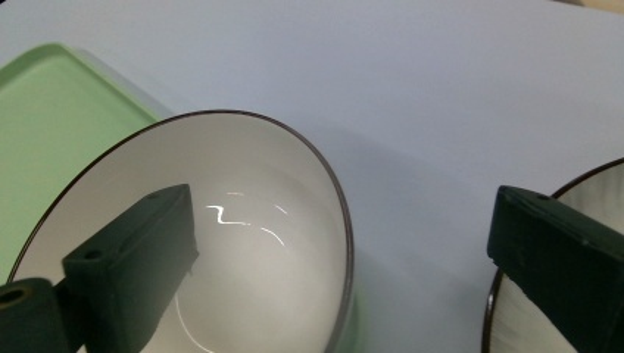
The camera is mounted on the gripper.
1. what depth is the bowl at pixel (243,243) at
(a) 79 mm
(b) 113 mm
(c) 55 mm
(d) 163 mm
d
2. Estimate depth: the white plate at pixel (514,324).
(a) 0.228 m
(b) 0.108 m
b
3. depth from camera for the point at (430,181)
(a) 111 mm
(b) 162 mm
b
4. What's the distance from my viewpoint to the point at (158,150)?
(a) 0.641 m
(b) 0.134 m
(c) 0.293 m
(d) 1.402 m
b
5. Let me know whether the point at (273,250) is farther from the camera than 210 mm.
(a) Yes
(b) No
b
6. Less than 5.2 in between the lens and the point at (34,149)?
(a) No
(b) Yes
a
